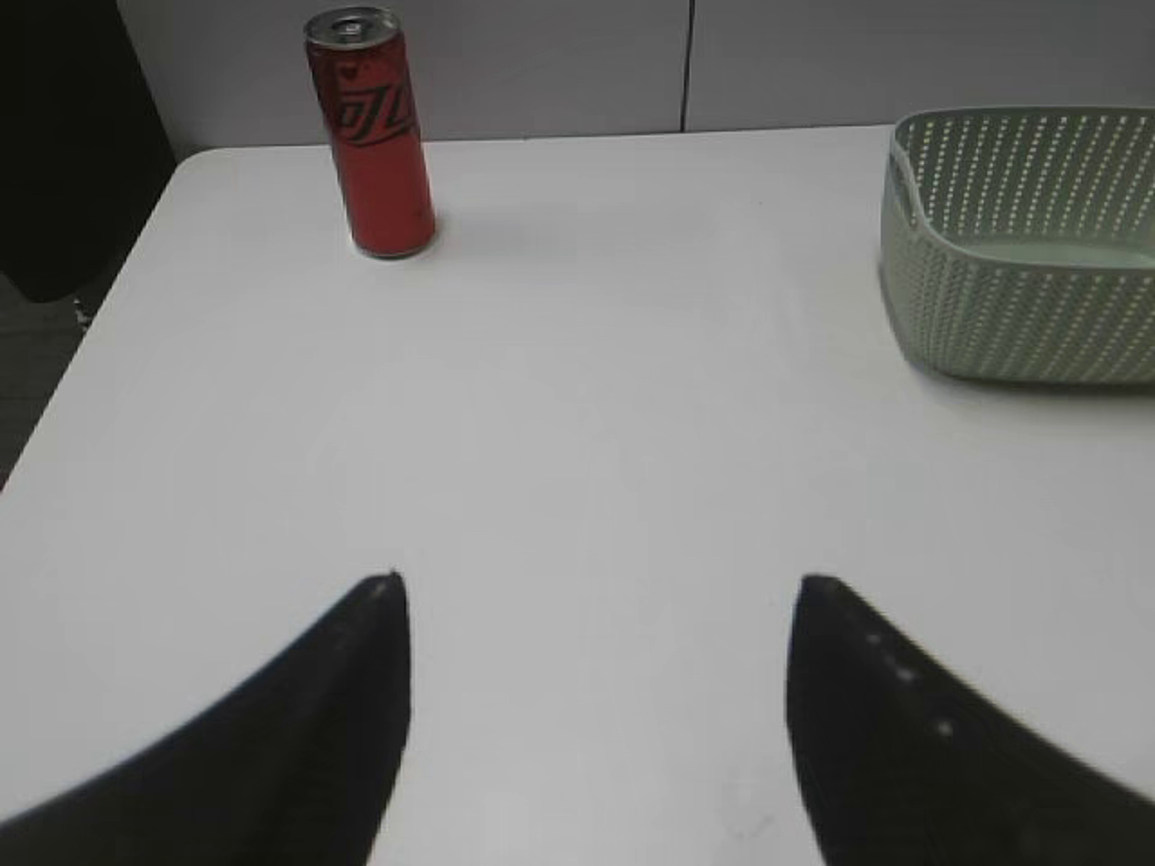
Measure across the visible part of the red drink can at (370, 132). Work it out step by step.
True span ~ 5.0 cm
Endpoints: (329, 140), (418, 125)
Apparent span = sqrt((418 - 329)**2 + (140 - 125)**2) = 90 px
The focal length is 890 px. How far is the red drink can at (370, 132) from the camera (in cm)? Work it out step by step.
Distance from the camera = focal length * true span / apparent span = 890 * 5.0 / 90 = 49.4 cm
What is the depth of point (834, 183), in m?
0.61
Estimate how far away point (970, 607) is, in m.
0.38
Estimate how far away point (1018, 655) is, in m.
0.36
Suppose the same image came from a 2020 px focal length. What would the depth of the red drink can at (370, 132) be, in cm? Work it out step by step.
Distance from the camera = focal length * true span / apparent span = 2020 * 5.0 / 90 = 112.2 cm
